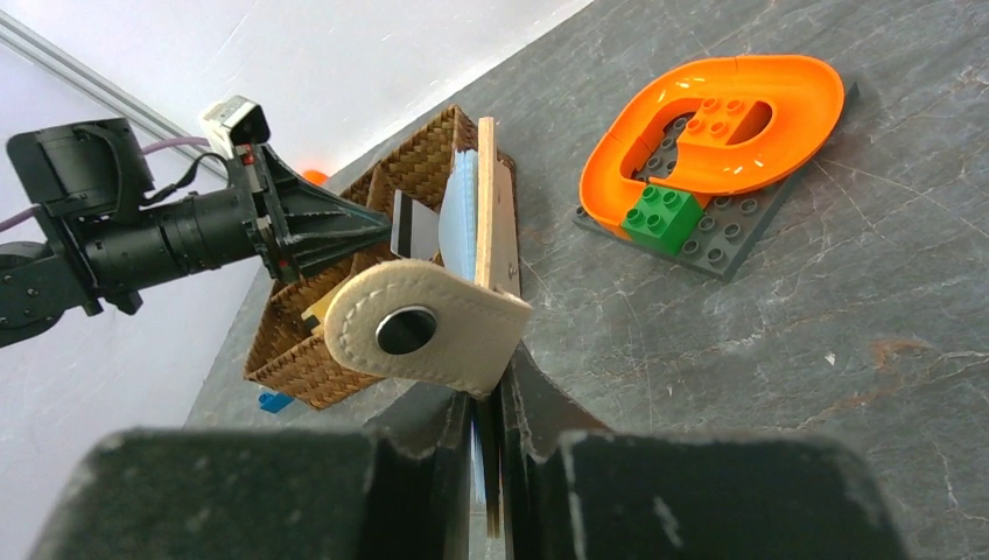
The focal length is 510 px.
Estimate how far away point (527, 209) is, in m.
0.42
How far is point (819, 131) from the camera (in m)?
0.24
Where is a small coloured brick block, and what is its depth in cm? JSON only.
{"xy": [664, 216], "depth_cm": 27.9}
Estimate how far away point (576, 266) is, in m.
0.35
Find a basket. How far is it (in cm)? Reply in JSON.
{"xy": [289, 364], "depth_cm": 42.0}
